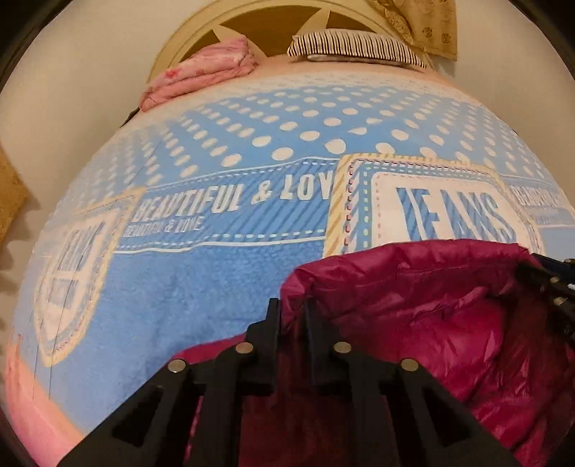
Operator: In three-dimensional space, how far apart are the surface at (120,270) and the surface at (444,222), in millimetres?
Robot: That's roughly 365 millimetres.
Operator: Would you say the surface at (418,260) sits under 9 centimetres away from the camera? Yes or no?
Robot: No.
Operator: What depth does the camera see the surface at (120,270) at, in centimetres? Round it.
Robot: Close to 21 centimetres.
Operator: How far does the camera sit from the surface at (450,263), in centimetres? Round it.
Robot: It's 12 centimetres away.
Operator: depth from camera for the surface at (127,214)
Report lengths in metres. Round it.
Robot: Around 0.26 metres.
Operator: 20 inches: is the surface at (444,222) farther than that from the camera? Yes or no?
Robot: No.
